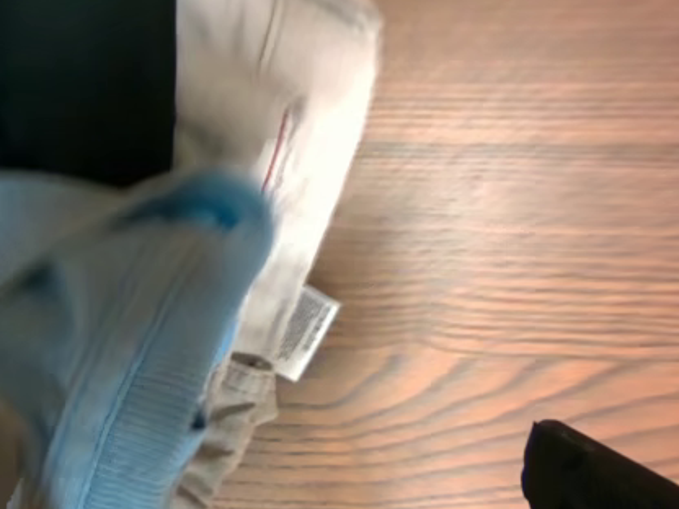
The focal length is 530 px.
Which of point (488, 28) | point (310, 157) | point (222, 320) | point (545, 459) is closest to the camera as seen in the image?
point (545, 459)

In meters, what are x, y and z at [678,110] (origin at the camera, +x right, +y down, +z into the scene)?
(0.132, -0.057, 0.223)

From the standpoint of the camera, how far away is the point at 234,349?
0.582 feet

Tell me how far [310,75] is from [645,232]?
0.154 m

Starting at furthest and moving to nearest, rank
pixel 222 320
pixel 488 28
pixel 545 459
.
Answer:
pixel 488 28 → pixel 222 320 → pixel 545 459

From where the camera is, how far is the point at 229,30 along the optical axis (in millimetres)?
156

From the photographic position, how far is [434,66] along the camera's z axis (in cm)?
21.6

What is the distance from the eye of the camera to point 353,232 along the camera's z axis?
22.3 cm

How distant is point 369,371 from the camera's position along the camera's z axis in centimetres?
23.2

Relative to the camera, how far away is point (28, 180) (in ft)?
0.401

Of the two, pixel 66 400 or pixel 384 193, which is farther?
pixel 384 193

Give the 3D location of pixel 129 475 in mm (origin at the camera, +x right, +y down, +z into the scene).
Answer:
(-46, 48, 110)

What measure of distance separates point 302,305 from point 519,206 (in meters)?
0.097

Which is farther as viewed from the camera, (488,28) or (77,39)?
(488,28)

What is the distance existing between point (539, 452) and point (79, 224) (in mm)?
107

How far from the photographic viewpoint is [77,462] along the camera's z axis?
10.5 cm

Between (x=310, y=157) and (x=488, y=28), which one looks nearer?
(x=310, y=157)

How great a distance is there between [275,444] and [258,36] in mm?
169

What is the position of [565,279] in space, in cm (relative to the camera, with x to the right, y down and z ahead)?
(9.2, 1.0, 23.1)

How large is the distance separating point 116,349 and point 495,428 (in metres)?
0.180

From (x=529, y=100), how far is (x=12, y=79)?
7.27 inches

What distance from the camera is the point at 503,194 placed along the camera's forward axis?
0.224 m

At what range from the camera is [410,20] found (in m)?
0.213
